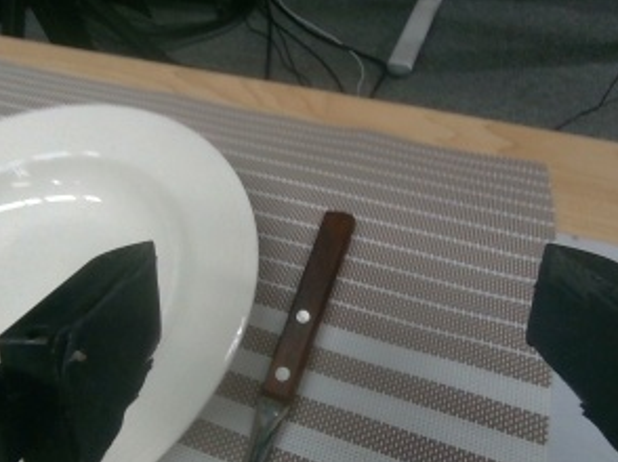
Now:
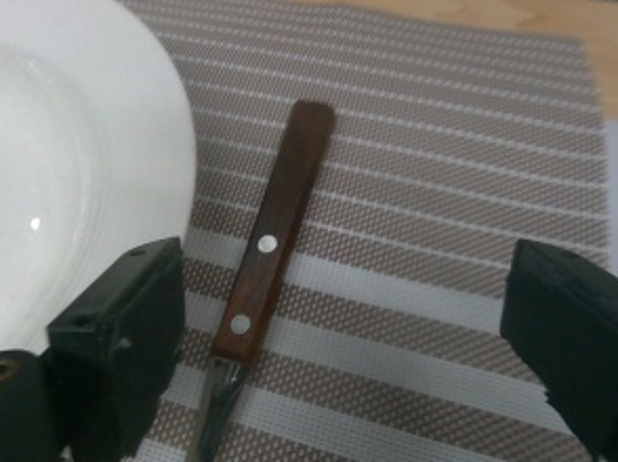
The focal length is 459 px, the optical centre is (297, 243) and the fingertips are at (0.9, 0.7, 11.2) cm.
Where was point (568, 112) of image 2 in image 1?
[533, 225]
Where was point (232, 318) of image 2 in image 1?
[276, 369]
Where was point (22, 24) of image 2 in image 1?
[137, 149]
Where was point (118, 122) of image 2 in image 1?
[198, 217]
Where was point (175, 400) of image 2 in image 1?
[232, 428]
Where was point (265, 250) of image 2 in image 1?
[302, 321]
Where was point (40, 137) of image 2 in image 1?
[141, 228]
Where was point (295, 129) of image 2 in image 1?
[325, 229]
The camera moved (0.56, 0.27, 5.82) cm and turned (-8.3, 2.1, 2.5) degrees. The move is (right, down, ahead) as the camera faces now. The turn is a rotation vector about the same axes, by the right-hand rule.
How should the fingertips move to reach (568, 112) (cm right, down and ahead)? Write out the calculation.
Same point in image 1: (533, 225)
Lens distortion: small
Without the rotation = (533, 225) rotated by (8.3, -2.1, -2.5) degrees = (514, 148)
Disparity in x = 514 - 568 = -54 px
Pixels from centre = 514 - 297 = 217 px
Depth = (focal length × move right - pixels from centre × move ahead) / disparity = (459 × 0.56 - 217 × 5.82) / (-54) = (257.04 - 1262.94) / (-54) = -1005.9 / (-54) = 18.6 cm
Right of the camera = (x - centre x) × depth / focal length = (568 - 297) × 18.6 / 459 = 11.0 cm
Down from the camera = (y - centre y) × depth / focal length = (112 - 243) × 18.6 / 459 = -5.3 cm
Offset = (right, down, depth) - fingertips = (11.0, -5.3, 18.6) - (0.9, 0.7, 11.2) = (10.1, -6.0, 7.4) cm
Between the fingers? no
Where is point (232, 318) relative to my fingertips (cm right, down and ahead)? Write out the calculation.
Same point in image 1: (276, 369)
Lens distortion: small
Without the rotation = (276, 369) rotated by (8.3, -2.1, -2.5) degrees = (264, 301)
Disparity in x = 264 - 232 = 32 px
Pixels from centre = 264 - 297 = -33 px
Depth = (focal length × move right - pixels from centre × move ahead) / disparity = (459 × 0.56 - (-33) × 5.82) / 32 = (257.04 - (-192.06)) / 32 = 449.1 / 32 = 14.0 cm
Right of the camera = (x - centre x) × depth / focal length = (232 - 297) × 14.0 / 459 = -2.0 cm
Down from the camera = (y - centre y) × depth / focal length = (318 - 243) × 14.0 / 459 = 2.3 cm
Offset = (right, down, depth) - fingertips = (-2.0, 2.3, 14.0) - (0.9, 0.7, 11.2) = (-2.9, 1.6, 2.8) cm
Between the fingers? no
